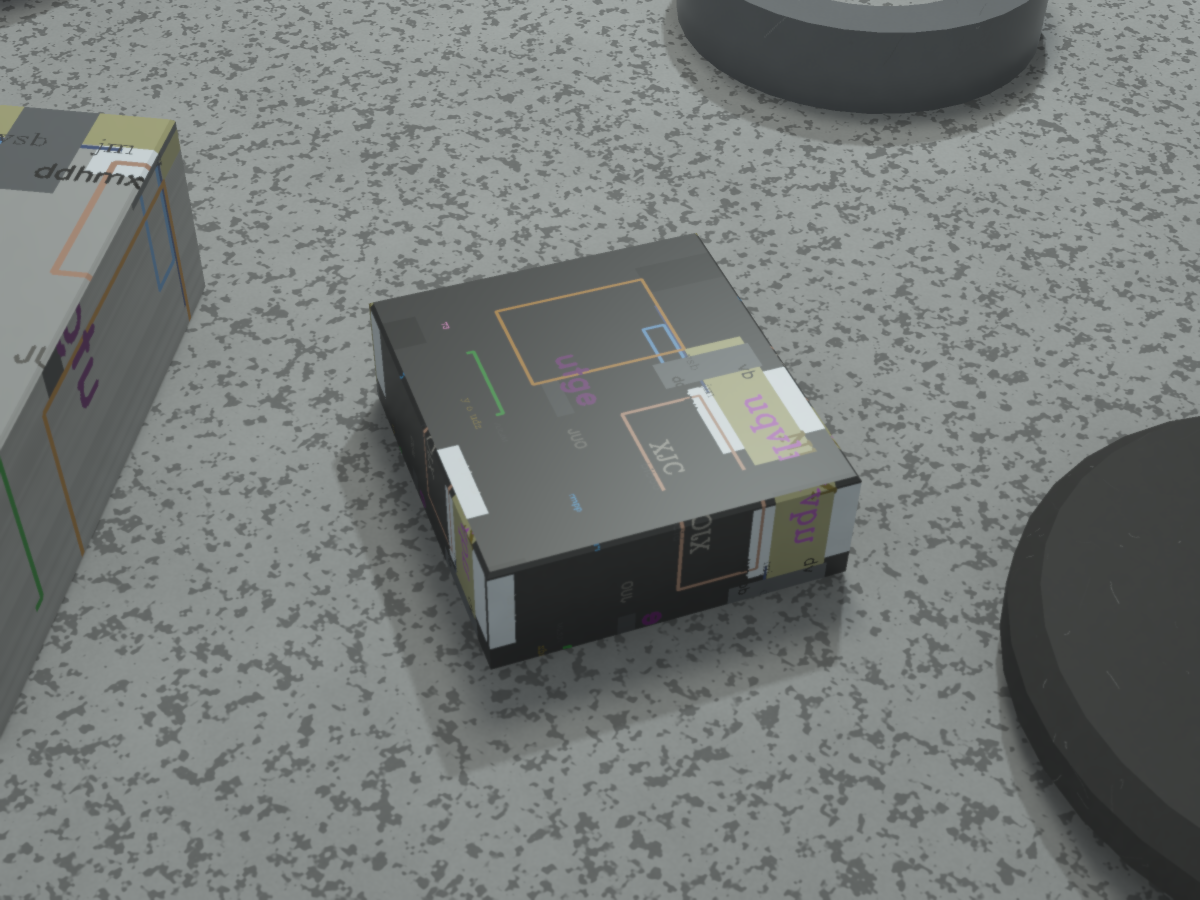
the box at <608, 446> depth from viewpoint (mm):
323
straight-line distance the box at <608, 446> to pixel <1042, 467> (mm):
97
pixel <385, 482> to pixel <369, 349> dist (mm):
42
pixel <1042, 467>/pixel <470, 211> farther from lens:
pixel <470, 211>
Euclidean distance pixel <470, 211> to pixel <446, 313> (mm):
75
pixel <539, 127> to pixel <74, 418> dist (mm):
165
which farther pixel <385, 482> vs pixel <539, 127>:
pixel <539, 127>
